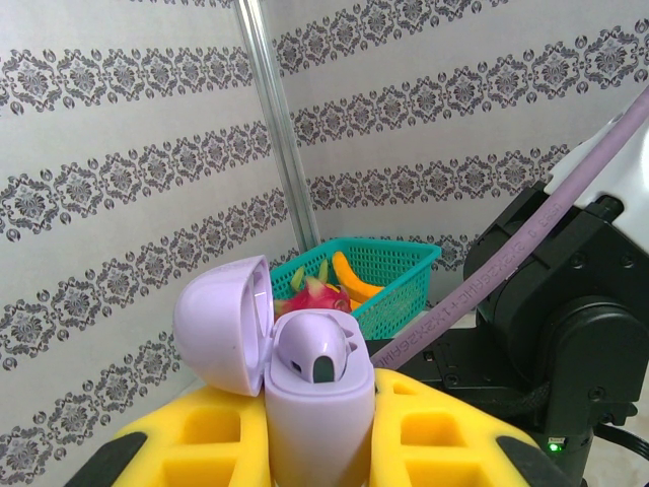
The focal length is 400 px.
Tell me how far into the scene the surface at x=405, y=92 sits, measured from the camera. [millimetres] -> approximately 647mm
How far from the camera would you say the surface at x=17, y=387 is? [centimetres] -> approximately 45.6cm
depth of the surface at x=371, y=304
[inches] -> approximately 21.2in
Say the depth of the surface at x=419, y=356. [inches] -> approximately 7.8in
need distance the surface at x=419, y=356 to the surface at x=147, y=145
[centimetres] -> approximately 53.5cm
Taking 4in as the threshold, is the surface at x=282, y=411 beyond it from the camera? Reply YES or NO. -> NO
